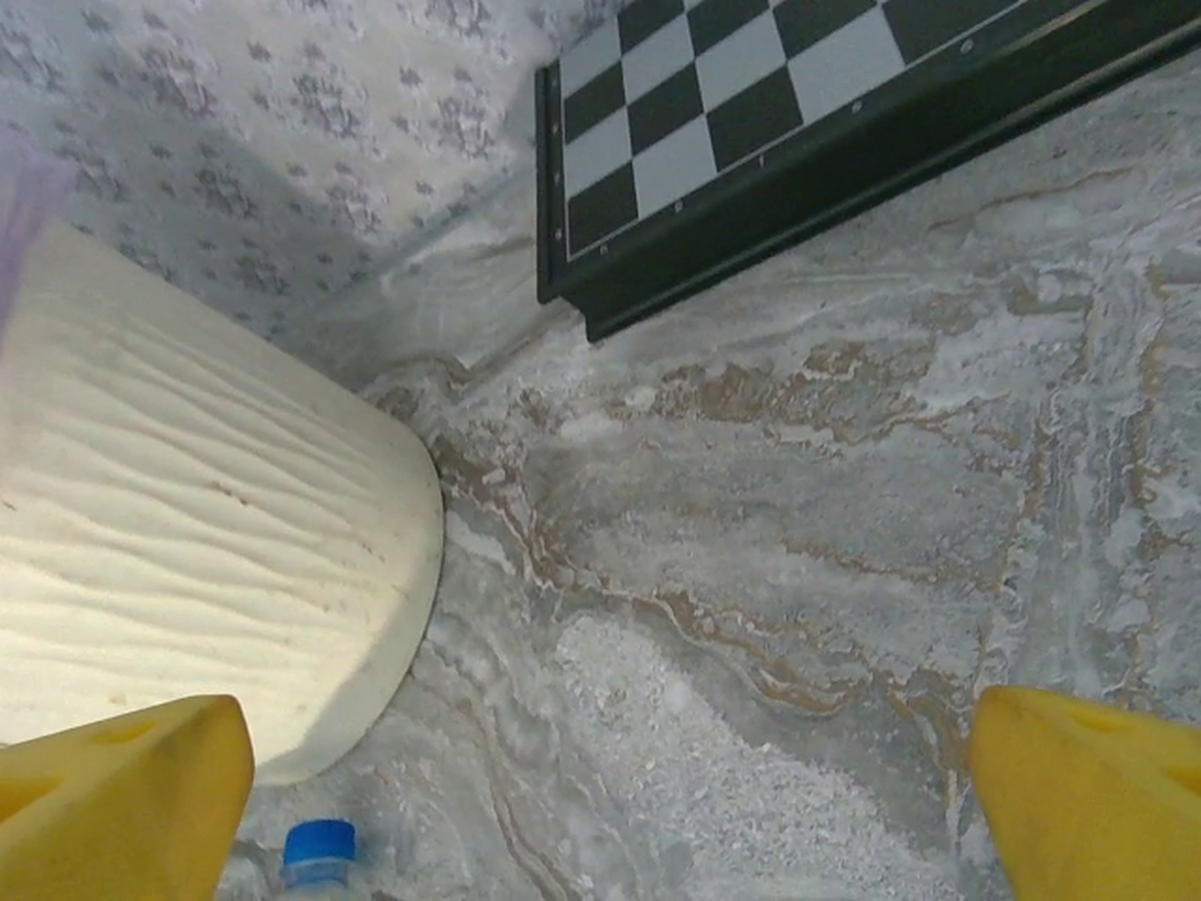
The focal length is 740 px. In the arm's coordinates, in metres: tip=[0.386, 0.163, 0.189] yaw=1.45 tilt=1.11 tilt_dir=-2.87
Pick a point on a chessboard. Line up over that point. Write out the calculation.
Chessboard: at (699, 121)
Spot straight below the gripper: (964, 807)
Error right in the picture ≈ -0.031 m
Error up in the picture ≈ 0.277 m
Picture right, in the arm's axes = (cos(yaw), sin(yaw)) = (cos(1.45), sin(1.45)) = (0.121, 0.993)
Picture up, in the arm's axes = (-sin(yaw), cos(yaw)) = (-0.993, 0.121)
Move = error right × picture right + error up × picture up = -0.031 × (0.121, 0.993) + 0.277 × (-0.993, 0.121) = (-0.279, 0.003) m
Target = tip + move = (0.386, 0.163) + (-0.279, 0.003) = (0.107, 0.166) m
Distance to move = √((-0.279)² + 0.003²) = 0.279 m
Lined up before moving (within 0.02 m)? 0.279 ≥ 0.02, so no
